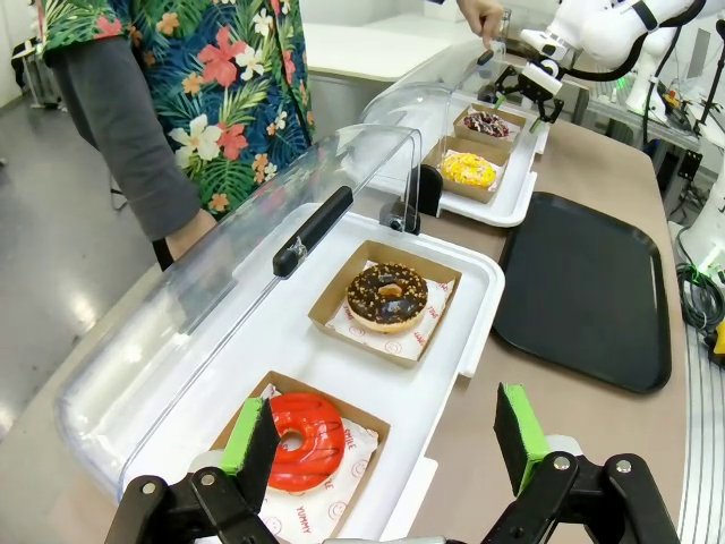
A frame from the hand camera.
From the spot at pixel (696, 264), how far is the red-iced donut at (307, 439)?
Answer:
0.929 m
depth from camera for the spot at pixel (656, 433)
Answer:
0.358 m
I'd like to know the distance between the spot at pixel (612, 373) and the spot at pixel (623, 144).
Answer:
0.725 m
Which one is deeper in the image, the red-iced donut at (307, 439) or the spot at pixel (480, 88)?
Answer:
The spot at pixel (480, 88)
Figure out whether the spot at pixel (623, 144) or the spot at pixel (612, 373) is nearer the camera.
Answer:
The spot at pixel (612, 373)
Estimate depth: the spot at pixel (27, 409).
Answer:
1.070 m
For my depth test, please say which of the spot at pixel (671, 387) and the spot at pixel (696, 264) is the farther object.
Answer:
The spot at pixel (696, 264)
